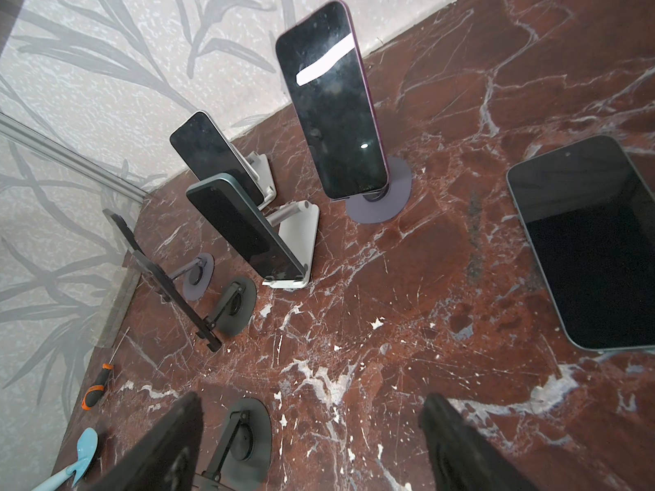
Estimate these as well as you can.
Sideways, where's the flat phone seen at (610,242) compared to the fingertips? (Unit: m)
right: 0.215 m
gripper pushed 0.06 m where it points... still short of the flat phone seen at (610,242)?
yes
